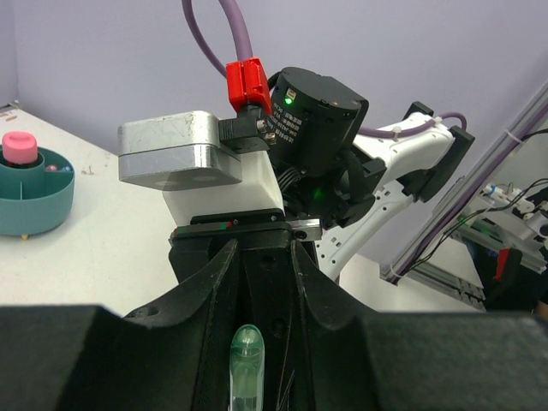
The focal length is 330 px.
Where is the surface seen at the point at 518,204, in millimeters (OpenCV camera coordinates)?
(521, -8, 718)

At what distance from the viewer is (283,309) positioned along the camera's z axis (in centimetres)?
15.5

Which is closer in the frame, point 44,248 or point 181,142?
point 181,142

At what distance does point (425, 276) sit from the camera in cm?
91.7

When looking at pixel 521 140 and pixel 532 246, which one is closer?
pixel 521 140

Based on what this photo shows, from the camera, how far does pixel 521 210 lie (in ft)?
2.358

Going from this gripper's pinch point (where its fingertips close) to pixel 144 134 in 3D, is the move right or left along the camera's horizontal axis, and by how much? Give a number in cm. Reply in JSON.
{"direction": "left", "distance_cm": 4.4}

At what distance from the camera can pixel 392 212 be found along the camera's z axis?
497mm

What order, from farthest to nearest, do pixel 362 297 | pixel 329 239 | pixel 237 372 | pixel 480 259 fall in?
1. pixel 480 259
2. pixel 362 297
3. pixel 329 239
4. pixel 237 372

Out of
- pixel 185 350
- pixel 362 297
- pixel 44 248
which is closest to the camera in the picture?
pixel 185 350

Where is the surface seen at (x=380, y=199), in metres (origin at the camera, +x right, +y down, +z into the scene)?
(0.150, -0.013, 0.494)

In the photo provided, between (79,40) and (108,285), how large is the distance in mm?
547

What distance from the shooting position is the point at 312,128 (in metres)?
0.203

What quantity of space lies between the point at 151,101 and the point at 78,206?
28.5 centimetres

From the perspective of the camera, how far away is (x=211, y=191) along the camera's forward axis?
16.2 cm

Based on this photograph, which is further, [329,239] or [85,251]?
[85,251]

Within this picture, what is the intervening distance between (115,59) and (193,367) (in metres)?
0.826

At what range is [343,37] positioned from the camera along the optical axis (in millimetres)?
611

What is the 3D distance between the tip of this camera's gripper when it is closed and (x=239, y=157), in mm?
48

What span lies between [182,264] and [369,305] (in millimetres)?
650

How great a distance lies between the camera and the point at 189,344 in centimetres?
6.2

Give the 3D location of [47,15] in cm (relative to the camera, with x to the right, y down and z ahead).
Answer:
(-49.6, -41.1, 70.7)

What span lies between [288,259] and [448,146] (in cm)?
36.6

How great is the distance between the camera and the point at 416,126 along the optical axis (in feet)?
1.350

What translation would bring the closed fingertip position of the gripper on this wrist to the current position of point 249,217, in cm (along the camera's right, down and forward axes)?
(-0.7, -1.9, 1.8)

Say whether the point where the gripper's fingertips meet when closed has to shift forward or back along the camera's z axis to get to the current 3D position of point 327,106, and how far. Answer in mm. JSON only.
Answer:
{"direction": "forward", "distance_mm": 47}

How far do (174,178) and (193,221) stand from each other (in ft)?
0.135
